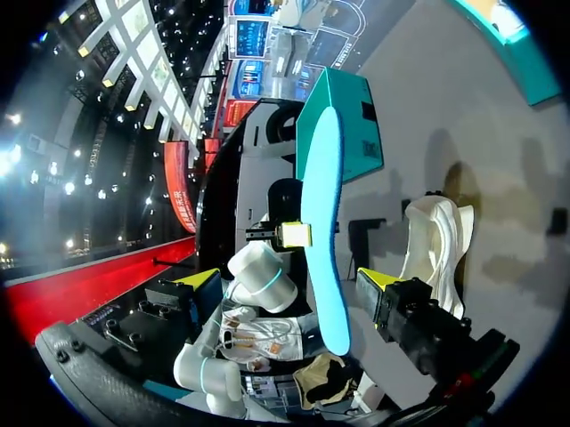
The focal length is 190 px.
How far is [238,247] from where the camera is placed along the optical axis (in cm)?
256.4

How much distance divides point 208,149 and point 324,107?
258.93 inches

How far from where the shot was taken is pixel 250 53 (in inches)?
205.75

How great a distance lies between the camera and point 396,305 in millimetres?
64

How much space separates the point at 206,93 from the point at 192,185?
12.976 ft

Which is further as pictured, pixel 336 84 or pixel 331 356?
pixel 331 356

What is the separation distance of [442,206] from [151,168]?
7241 millimetres

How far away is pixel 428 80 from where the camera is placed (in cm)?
24.0

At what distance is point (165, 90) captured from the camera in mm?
4873

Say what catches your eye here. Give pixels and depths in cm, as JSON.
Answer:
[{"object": "sneaker", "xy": [437, 241], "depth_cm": 23.2}, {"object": "insole", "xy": [321, 241], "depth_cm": 15.5}]

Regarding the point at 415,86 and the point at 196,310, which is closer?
the point at 196,310

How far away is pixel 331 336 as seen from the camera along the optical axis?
0.518 feet

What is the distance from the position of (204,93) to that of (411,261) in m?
8.485

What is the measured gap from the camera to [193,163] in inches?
244.12

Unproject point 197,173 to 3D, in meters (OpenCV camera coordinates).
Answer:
(-3.259, -1.135, 6.109)

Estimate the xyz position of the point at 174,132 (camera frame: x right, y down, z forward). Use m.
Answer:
(-4.490, -2.815, 6.027)

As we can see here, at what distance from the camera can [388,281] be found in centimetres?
8.5

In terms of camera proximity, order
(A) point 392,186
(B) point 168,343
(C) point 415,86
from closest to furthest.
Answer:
(B) point 168,343, (C) point 415,86, (A) point 392,186
